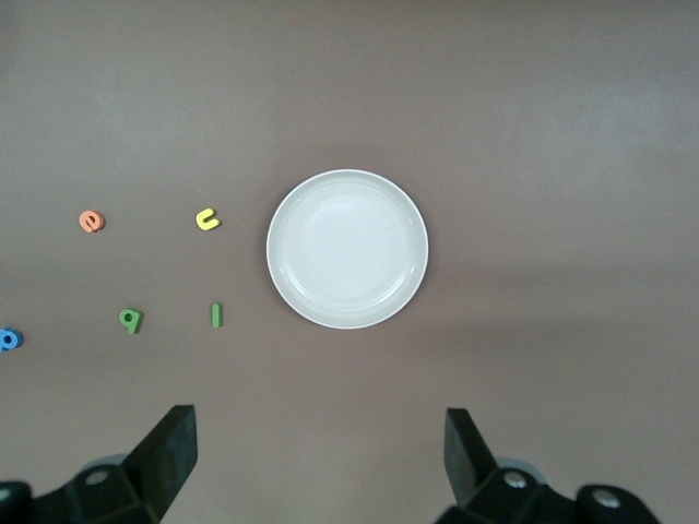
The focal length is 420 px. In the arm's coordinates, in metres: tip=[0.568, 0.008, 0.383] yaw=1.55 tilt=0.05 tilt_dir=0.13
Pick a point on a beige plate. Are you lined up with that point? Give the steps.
Beige plate: at (348, 248)
Spot straight below the gripper: (338, 261)
Gap right in the image: about 0.014 m
Gap up in the image: about 0.017 m
Image right, in the arm's axes = (cos(yaw), sin(yaw)) = (cos(1.55), sin(1.55)) = (0.021, 1.000)
Image up, in the arm's axes = (-sin(yaw), cos(yaw)) = (-1.000, 0.021)
Move = gap right * image right + gap up * image up = 0.014 * (0.021, 1.000) + 0.017 * (-1.000, 0.021) = (-0.017, 0.014) m
Target = tip + move = (0.568, 0.008) + (-0.017, 0.014) = (0.551, 0.022) m
Distance to move = sqrt((-0.017)^2 + 0.014^2) = 0.022 m
Lined up (within 0.02 m)? 0.022 >= 0.02, so no
